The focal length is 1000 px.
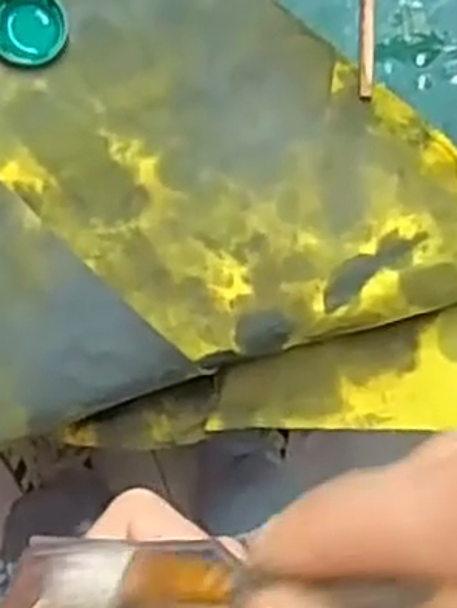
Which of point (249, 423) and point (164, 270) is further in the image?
point (249, 423)

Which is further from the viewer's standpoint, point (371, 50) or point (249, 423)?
point (249, 423)

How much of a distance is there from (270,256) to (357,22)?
11.3 cm

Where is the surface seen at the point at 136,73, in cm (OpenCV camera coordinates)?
(-4.0, -10.1, 42.9)

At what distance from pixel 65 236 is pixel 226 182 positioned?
7.5 centimetres

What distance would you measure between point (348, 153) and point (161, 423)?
17.4 cm

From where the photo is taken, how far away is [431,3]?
448mm

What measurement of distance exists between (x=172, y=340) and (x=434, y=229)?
5.15 inches

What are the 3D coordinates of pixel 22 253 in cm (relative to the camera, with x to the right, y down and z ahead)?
(-8.6, -2.1, 41.3)

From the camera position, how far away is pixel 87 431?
53.6cm

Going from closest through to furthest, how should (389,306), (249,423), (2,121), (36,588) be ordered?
(36,588) → (2,121) → (389,306) → (249,423)

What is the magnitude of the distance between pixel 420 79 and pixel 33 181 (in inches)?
7.14

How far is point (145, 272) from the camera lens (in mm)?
443

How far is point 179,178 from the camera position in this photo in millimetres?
441

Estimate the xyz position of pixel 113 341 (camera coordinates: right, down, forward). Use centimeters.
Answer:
(-5.1, 1.7, 44.3)

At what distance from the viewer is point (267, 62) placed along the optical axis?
43.6cm

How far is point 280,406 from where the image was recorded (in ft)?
1.721

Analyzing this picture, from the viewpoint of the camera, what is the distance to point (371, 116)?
45.0cm

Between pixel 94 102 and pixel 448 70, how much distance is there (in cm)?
16.2

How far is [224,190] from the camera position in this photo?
1.457 ft

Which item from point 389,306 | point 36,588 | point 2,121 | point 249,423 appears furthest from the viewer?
point 249,423

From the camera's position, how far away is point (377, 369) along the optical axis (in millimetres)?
521

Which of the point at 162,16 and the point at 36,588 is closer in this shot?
the point at 36,588
